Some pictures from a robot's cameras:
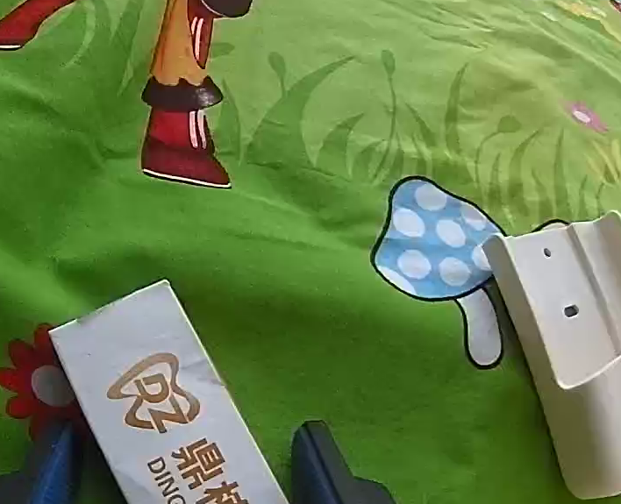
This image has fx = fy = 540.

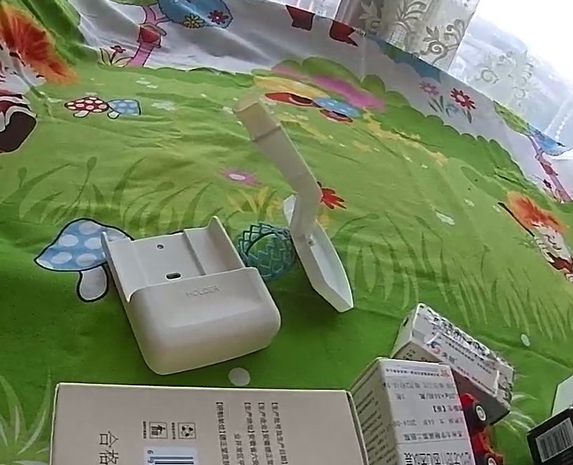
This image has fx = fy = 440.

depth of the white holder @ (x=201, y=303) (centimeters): 18.0
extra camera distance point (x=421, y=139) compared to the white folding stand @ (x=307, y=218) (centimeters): 29.2
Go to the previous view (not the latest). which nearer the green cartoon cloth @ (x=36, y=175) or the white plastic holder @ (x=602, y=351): green cartoon cloth
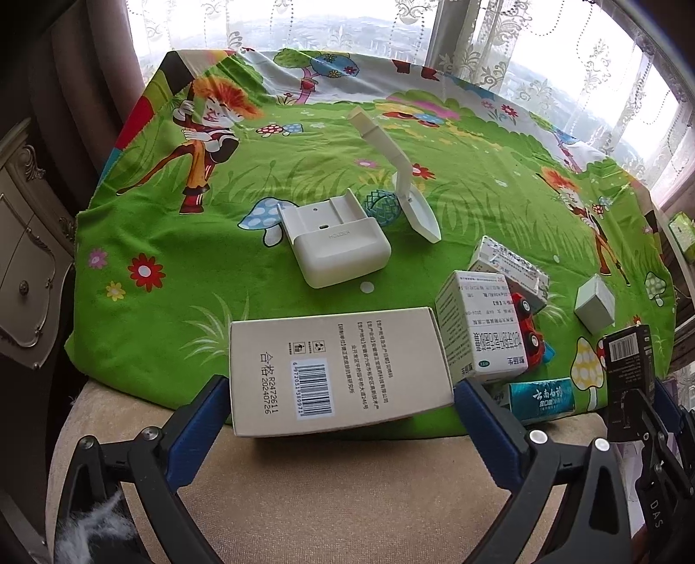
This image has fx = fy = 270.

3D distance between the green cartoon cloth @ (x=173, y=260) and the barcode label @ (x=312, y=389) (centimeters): 16.6
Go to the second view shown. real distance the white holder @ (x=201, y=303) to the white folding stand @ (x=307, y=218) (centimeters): 7.1
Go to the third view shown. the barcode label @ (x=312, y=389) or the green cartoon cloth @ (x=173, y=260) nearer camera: barcode label
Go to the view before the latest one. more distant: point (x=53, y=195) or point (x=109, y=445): point (x=53, y=195)
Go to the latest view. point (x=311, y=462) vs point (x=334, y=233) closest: point (x=311, y=462)
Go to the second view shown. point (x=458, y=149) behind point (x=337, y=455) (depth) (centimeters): 42.3
